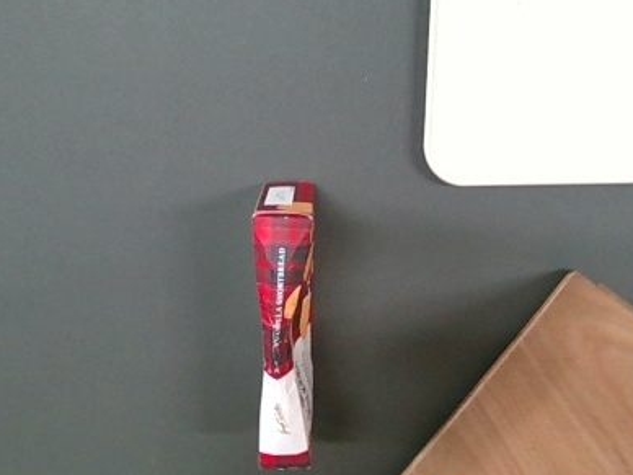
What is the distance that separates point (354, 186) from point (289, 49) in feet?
0.391

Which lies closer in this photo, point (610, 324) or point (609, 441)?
point (609, 441)

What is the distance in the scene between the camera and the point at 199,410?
0.583 meters

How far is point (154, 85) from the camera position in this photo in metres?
0.502

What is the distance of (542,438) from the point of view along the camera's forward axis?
1.514ft

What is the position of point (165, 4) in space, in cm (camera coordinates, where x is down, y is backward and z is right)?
(-17.6, -48.7, -11.4)

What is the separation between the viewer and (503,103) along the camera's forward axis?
0.511m

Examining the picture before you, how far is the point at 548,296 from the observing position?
0.559 meters

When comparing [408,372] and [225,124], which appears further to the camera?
[408,372]

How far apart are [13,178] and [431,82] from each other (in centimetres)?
34.8

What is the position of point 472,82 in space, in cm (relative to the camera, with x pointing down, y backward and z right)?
(-11.9, -50.5, 12.0)

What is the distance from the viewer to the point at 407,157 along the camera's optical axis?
1.719 feet

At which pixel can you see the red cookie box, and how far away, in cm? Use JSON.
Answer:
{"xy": [286, 327], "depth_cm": 44.4}

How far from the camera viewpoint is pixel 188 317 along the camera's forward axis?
557 mm

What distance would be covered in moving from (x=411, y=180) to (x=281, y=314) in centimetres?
16.9

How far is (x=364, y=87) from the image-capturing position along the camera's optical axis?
1.665 ft

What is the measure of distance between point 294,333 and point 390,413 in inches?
7.23

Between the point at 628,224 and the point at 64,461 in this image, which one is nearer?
the point at 628,224
